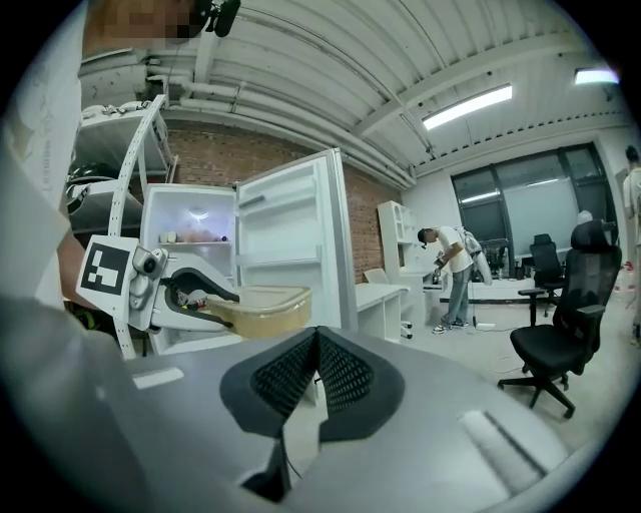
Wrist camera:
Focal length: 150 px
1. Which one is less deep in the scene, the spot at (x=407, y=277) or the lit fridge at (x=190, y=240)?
lit fridge at (x=190, y=240)
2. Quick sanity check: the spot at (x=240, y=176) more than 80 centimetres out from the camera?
Yes
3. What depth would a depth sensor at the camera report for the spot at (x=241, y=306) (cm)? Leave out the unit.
16
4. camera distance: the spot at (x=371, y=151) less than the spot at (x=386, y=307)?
No
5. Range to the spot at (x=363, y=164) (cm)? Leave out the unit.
203
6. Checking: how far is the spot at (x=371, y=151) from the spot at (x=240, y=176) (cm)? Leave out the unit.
169
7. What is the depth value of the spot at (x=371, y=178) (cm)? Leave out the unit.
234
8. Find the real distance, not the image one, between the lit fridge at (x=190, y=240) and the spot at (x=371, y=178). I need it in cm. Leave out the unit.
258
